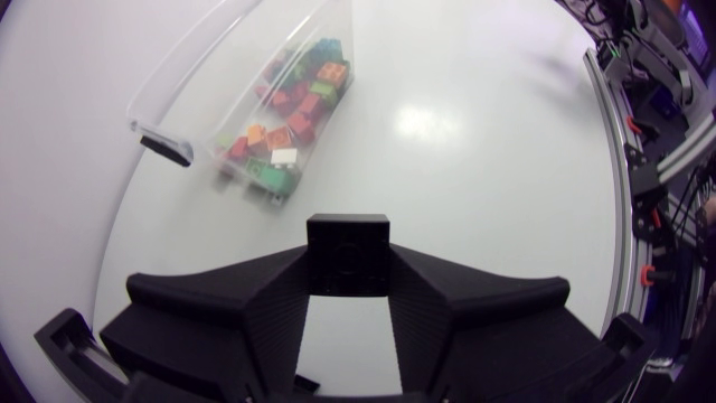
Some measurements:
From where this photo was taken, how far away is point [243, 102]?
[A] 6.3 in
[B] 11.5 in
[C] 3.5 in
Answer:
A
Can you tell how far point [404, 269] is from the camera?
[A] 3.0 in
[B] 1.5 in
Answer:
A
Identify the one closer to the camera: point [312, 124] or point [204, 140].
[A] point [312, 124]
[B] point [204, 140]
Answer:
B
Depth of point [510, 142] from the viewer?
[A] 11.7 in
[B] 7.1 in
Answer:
A
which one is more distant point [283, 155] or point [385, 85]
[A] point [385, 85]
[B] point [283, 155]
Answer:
A
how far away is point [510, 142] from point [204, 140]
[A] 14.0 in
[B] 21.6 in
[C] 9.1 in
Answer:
A
